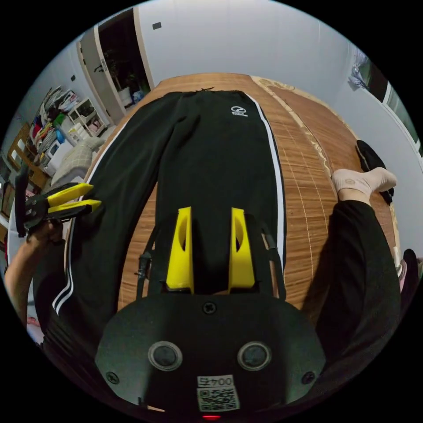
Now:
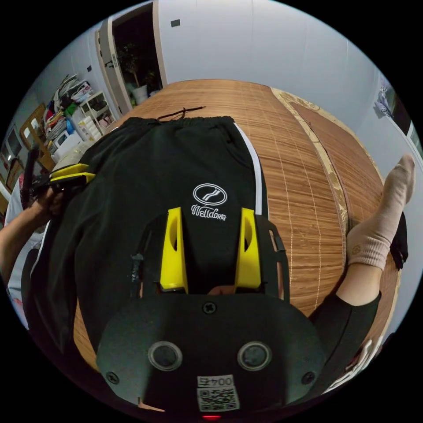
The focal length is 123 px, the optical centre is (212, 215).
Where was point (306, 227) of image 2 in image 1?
[290, 148]
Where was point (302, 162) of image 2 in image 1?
[281, 120]
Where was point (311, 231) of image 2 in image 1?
[294, 150]
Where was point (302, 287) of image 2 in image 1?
[300, 175]
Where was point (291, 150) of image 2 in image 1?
[272, 115]
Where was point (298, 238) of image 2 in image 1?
[287, 152]
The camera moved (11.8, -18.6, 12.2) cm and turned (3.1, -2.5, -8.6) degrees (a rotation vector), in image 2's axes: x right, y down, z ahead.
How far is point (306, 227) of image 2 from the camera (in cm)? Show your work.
In image 1: (290, 148)
Lens distortion: too large to triangulate
Depth ≈ 20.2 cm
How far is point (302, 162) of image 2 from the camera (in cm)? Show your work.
In image 1: (281, 120)
Lens distortion: too large to triangulate
Depth ≈ 27.2 cm
